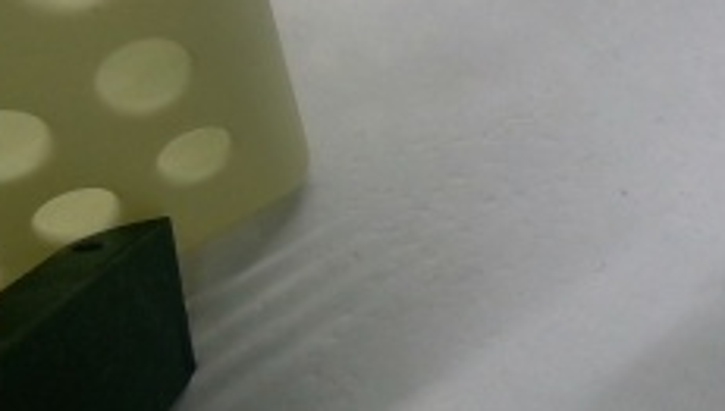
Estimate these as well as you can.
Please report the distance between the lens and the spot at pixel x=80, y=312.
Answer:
71 mm
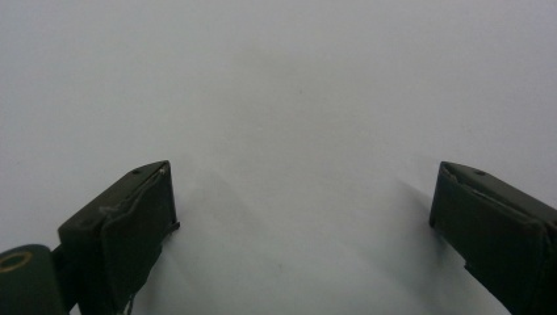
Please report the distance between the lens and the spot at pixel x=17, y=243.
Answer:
100 mm
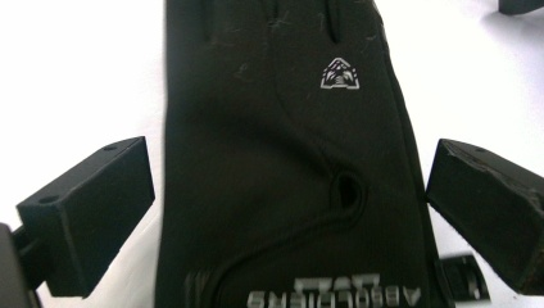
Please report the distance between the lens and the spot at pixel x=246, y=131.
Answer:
90 mm
